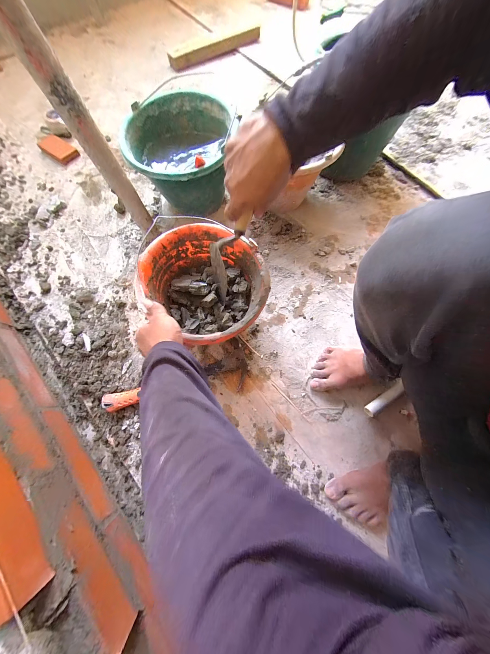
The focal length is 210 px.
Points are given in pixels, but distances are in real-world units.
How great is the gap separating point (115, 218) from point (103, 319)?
314 mm

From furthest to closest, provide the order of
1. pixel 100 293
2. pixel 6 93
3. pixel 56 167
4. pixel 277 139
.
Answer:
pixel 6 93 > pixel 56 167 > pixel 100 293 > pixel 277 139

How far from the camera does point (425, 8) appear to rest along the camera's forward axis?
0.621ft

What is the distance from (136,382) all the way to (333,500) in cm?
48.1

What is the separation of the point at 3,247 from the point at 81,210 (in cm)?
21.8

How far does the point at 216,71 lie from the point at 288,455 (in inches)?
55.28

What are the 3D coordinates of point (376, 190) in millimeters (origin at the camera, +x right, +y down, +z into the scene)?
(428, -446, 687)

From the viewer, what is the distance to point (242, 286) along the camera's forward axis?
45.0 cm

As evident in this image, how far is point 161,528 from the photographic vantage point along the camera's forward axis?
12.4cm

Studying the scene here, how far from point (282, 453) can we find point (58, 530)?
1.260ft

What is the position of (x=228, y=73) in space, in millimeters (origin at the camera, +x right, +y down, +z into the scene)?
(-68, -1056, 878)

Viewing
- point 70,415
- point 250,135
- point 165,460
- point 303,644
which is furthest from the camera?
point 70,415

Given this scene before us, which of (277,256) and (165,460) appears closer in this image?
(165,460)

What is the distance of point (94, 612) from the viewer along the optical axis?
28.1 centimetres

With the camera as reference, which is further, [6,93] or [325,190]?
[6,93]

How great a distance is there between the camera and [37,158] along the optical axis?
666 millimetres

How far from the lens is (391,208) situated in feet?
2.177

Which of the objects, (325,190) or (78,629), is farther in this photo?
(325,190)

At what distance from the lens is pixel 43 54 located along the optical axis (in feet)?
0.872

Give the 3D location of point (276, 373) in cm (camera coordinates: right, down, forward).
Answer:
(7.4, 11.1, 50.3)

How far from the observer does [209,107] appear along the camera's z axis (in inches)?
20.65

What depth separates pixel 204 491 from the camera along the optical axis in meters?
0.141

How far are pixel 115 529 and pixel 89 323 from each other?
42.5 centimetres
